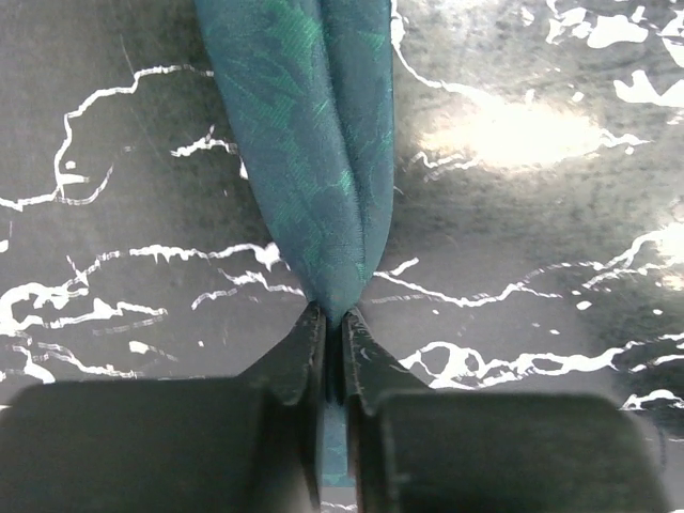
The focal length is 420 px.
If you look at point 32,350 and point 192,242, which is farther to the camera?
point 32,350

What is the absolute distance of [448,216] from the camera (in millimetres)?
139

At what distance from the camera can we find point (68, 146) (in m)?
0.127

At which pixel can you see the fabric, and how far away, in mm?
[335, 317], 151 mm

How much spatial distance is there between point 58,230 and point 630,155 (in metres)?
0.189

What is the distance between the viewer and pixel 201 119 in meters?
0.123

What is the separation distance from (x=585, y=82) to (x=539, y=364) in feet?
0.361

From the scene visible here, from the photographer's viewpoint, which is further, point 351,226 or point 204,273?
point 204,273

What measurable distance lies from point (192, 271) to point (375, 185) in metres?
0.074

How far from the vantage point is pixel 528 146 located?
0.127m

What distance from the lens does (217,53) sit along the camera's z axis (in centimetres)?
11.1

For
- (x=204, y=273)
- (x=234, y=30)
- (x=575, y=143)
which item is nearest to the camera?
(x=234, y=30)

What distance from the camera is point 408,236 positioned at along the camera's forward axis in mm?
143

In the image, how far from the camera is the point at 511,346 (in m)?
0.168

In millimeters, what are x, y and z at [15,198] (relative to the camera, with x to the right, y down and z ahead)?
(-108, -20, 135)

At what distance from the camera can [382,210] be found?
128 millimetres

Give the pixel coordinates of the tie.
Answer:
(321, 160)

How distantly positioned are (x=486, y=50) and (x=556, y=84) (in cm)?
2.3

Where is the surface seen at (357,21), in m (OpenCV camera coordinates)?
(0.003, -0.059, 0.101)
